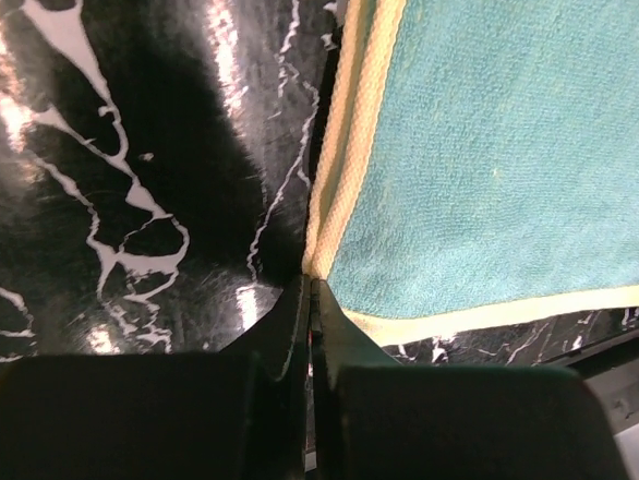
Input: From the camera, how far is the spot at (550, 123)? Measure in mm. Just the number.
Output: 154
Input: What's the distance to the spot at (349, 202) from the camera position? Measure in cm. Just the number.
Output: 13.3
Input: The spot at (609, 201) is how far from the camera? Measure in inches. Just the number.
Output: 7.6
